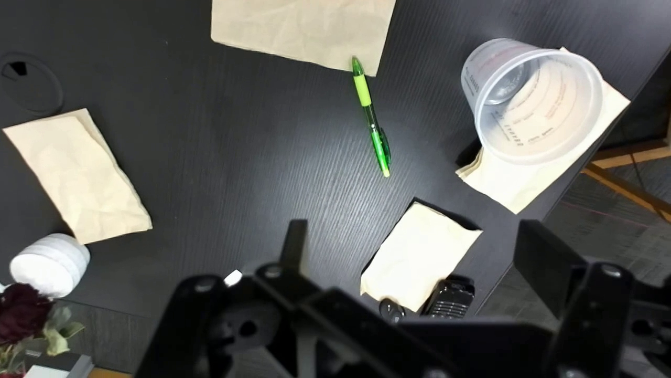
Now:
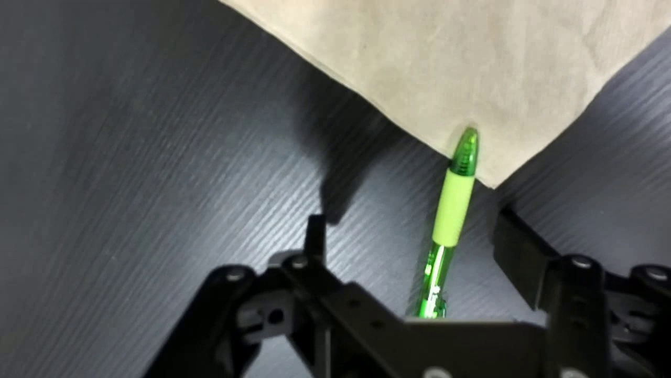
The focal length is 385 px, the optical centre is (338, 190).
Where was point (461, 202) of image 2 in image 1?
[363, 86]
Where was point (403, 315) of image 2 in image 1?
[370, 147]
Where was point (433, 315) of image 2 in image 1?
[378, 139]
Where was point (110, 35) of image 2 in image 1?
[214, 78]
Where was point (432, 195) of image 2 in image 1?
[354, 88]
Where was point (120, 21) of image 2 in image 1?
[217, 71]
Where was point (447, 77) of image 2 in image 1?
[336, 42]
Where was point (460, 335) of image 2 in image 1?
on the gripper
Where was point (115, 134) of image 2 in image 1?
[227, 116]
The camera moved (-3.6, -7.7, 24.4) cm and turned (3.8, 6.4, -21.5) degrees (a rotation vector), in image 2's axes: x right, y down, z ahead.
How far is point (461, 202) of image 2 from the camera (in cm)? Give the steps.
In image 1: (363, 86)
Lens distortion: small
With the camera's turn undone = (363, 86) rotated by (-3.8, -6.4, 21.5) degrees = (352, 121)
Disparity in x = 352 - 461 = -109 px
Pixels from centre = 352 - 338 = 14 px
Depth = (focal length * move right - pixels from centre * move ahead) / disparity = (385 * (-3.6) - 14 * 24.4) / (-109) = (-1386 - 341.6) / (-109) = -1727.6 / (-109) = 15.8 cm
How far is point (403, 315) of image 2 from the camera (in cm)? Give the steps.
In image 1: (370, 147)
Lens distortion: small
With the camera's turn undone = (370, 147) rotated by (-3.8, -6.4, 21.5) degrees = (337, 179)
Disparity in y = 179 - 315 = -136 px
Pixels from centre = 179 - 190 = -11 px
Depth = (focal length * move down - pixels from centre * move ahead) / disparity = (385 * (-7.7) - (-11) * 24.4) / (-136) = (-2964.5 - (-268.4)) / (-136) = -2696.1 / (-136) = 19.8 cm
